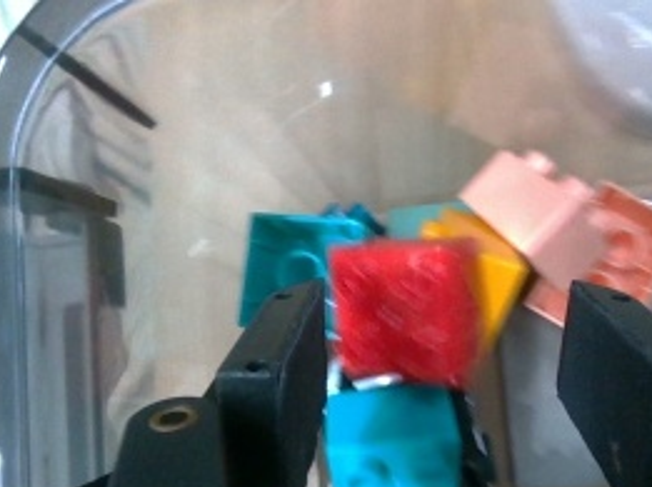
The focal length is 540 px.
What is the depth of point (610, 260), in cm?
16.8
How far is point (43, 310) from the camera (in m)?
0.092
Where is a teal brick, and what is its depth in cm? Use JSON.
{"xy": [395, 450], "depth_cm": 13.2}
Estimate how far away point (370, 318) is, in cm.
13.3
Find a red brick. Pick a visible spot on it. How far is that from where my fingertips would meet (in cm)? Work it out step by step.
Where the fingertips would meet: pixel (434, 330), depth ≈ 11.2 cm
Red brick: pixel (405, 310), depth ≈ 13.2 cm
Ahead = object depth - fingertip depth = 13.2 - 11.2 = 2.0 cm
Right of the fingertips ≈ -0.5 cm
Down from the fingertips ≈ -0.4 cm
Straight-line distance = √(ahead² + right² + down²) = √(2.0² + (-0.5)² + (-0.4)²) = 2.1 cm
